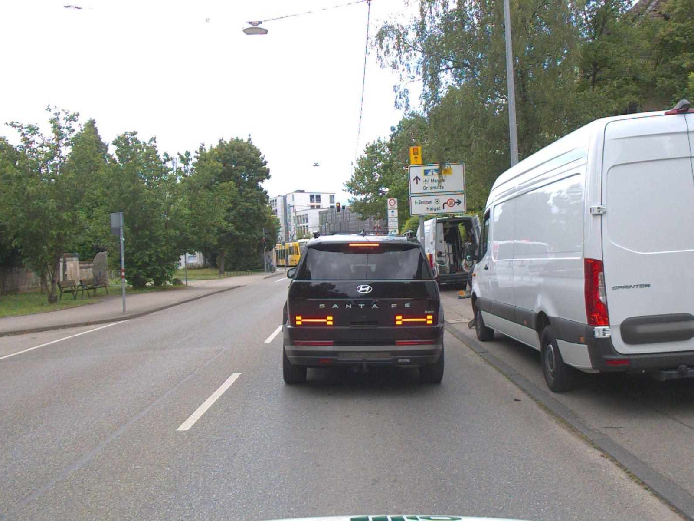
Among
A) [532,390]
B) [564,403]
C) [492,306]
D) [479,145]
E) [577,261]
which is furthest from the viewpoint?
[479,145]

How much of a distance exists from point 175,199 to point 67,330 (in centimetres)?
1774

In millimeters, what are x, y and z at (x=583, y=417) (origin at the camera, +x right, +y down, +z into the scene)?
(2172, 1376, 6383)

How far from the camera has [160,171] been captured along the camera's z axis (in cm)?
3542

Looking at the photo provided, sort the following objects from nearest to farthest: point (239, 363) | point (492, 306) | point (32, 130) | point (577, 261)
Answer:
point (577, 261)
point (239, 363)
point (492, 306)
point (32, 130)

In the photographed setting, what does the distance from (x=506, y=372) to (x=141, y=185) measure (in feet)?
90.4

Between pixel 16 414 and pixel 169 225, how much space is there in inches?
1135

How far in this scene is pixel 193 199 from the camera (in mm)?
37783

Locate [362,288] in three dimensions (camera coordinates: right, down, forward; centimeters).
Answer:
(17, 27, 733)

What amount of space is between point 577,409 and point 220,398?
3.61 metres

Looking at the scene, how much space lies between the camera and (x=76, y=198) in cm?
2458

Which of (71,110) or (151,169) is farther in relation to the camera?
(151,169)

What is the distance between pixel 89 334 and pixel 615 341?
13064 mm

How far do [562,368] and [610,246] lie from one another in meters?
1.71

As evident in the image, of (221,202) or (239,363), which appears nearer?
(239,363)

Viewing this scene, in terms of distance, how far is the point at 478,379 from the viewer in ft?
27.5

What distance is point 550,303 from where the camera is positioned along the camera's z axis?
7427 mm

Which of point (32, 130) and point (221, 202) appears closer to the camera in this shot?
point (32, 130)

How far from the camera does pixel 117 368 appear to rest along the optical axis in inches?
398

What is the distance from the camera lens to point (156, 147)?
1354 inches

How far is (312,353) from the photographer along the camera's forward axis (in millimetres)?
7422

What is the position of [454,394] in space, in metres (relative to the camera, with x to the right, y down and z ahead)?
(1.18, 1.39, 7.61)

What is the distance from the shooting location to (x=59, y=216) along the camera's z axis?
2366cm
